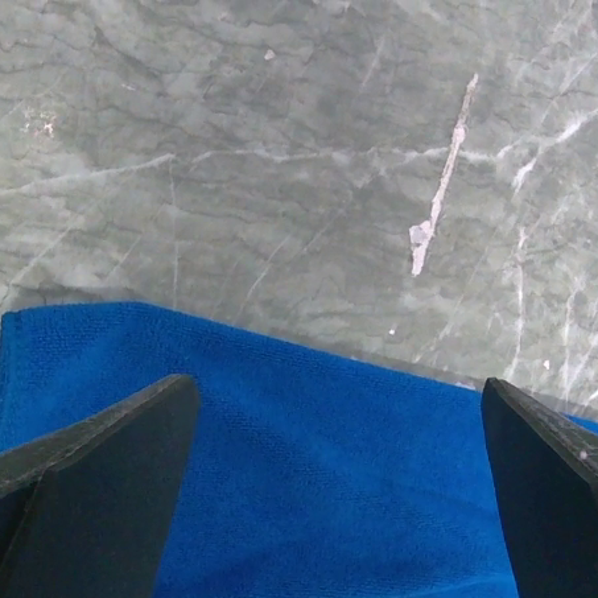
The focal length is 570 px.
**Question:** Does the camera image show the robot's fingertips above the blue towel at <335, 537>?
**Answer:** yes

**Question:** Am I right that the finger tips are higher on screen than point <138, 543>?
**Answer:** yes

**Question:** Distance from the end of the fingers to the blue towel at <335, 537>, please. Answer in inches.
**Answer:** roughly 5.2 in

